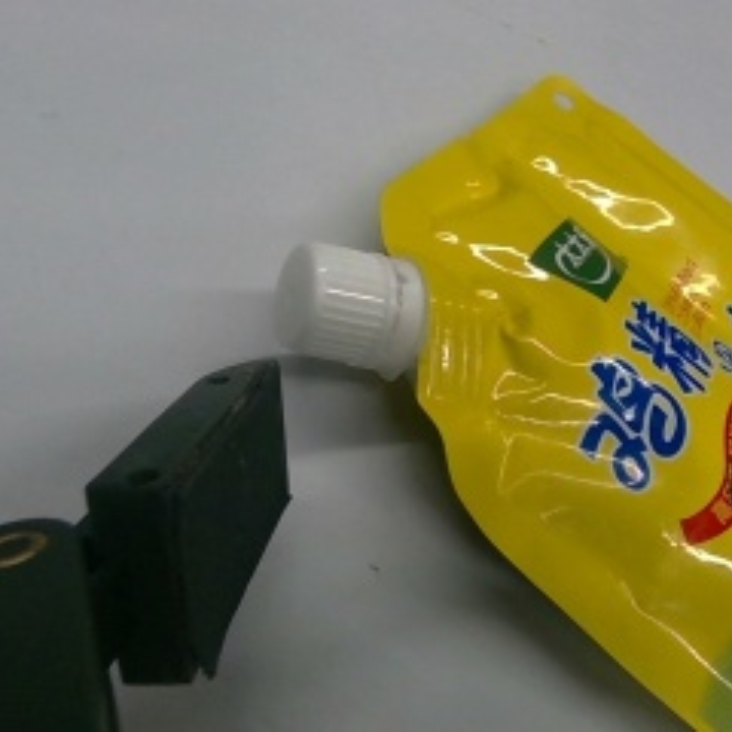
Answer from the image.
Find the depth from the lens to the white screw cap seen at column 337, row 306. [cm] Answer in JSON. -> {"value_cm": 12.1}
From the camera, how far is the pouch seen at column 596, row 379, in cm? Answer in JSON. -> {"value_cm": 13.2}
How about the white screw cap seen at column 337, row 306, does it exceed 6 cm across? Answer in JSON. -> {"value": false}
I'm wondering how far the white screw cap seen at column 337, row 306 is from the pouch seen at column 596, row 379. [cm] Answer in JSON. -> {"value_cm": 5.3}
